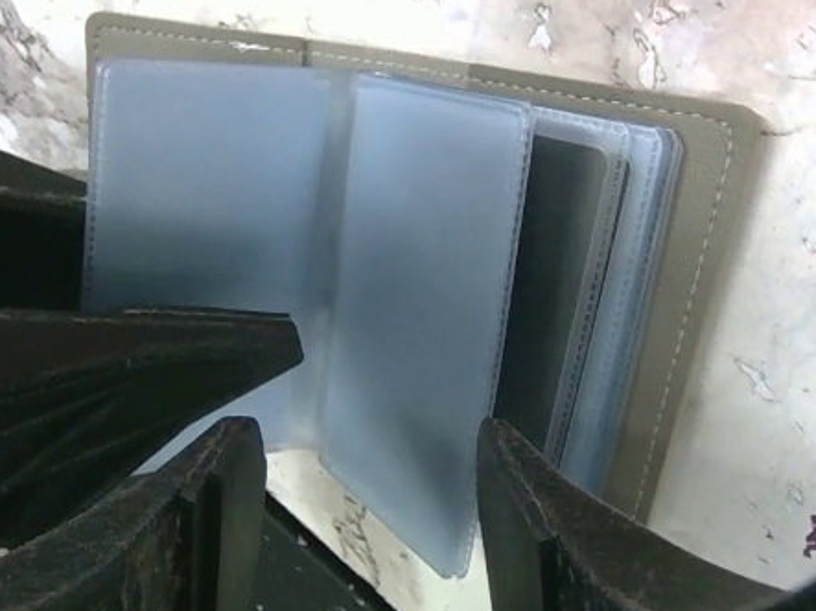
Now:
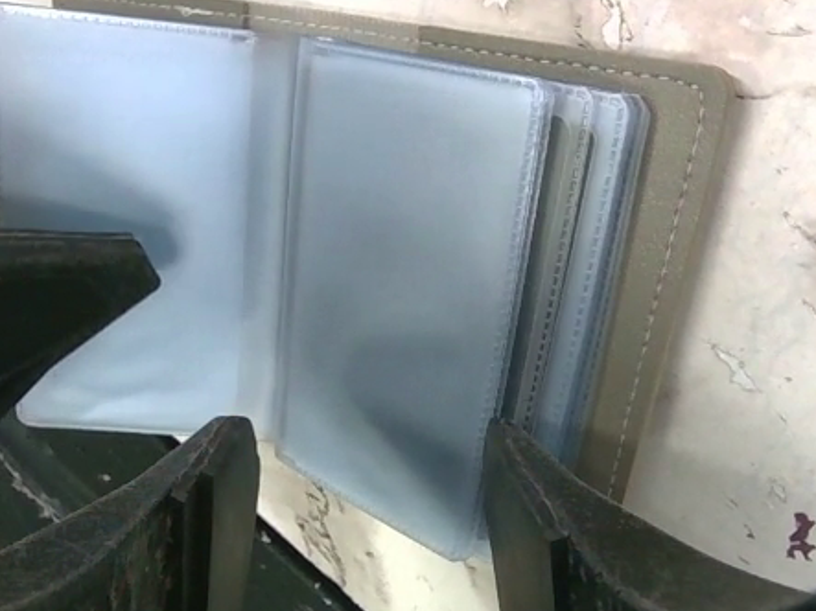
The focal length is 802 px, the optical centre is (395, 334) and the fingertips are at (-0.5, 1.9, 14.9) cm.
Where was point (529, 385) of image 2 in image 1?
[565, 392]
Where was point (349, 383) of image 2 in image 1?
[379, 392]
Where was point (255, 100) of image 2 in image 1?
[319, 136]
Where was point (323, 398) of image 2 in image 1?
[357, 407]
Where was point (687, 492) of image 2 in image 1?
[711, 494]
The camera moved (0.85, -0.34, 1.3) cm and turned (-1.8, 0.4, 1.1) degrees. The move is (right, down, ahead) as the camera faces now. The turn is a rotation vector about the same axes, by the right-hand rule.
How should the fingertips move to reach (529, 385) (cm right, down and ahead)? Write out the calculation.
Match in image 1: (565, 392)
Lens distortion: small
Without the rotation = (565, 392) rotated by (1.8, -0.4, -1.1) degrees = (560, 363)
Shift in x = 560 - 529 = 31 px
Pixels from centre = 560 - 395 = 165 px
Depth = (focal length × move right - pixels from centre × move ahead) / shift = (802 × 0.85 - 165 × 1.3) / 31 = (681.7 - 214.5) / 31 = 467.2 / 31 = 15.1 cm
Right of the camera = (x - centre x) × depth / focal length = (529 - 395) × 15.1 / 802 = 2.5 cm
Down from the camera = (y - centre y) × depth / focal length = (385 - 334) × 15.1 / 802 = 1.0 cm
Offset = (right, down, depth) - fingertips = (2.5, 1.0, 15.1) - (-0.5, 1.9, 14.9) = (3.0, -0.9, 0.2) cm
Is that point where the fingertips would close? maybe
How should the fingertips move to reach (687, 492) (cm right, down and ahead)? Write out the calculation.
Match in image 1: (711, 494)
Lens distortion: small
Without the rotation = (711, 494) rotated by (1.8, -0.4, -1.1) degrees = (706, 462)
Shift in y = 462 - 492 = -30 px
Pixels from centre = 462 - 334 = 128 px
Depth = (focal length × move down - pixels from centre × move ahead) / shift = (802 × (-0.34) - 128 × 1.3) / (-30) = (-272.68 - 166.4) / (-30) = -439.08 / (-30) = 14.6 cm
Right of the camera = (x - centre x) × depth / focal length = (687 - 395) × 14.6 / 802 = 5.3 cm
Down from the camera = (y - centre y) × depth / focal length = (492 - 334) × 14.6 / 802 = 2.9 cm
Offset = (right, down, depth) - fingertips = (5.3, 2.9, 14.6) - (-0.5, 1.9, 14.9) = (5.8, 1.0, -0.3) cm
Is that point where the fingertips would close? no
